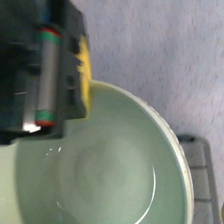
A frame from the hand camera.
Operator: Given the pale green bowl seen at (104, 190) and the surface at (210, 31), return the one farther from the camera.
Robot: The surface at (210, 31) is farther.
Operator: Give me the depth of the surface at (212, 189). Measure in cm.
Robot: It's roughly 28.5 cm from the lens.
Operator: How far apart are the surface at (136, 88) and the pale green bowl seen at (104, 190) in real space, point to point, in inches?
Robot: Approximately 6.8 in.
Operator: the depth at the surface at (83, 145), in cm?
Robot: Estimated at 22.0 cm.
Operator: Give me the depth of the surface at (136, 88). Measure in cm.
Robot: It's roughly 34.4 cm from the lens.
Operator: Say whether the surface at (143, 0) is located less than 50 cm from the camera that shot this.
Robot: Yes.
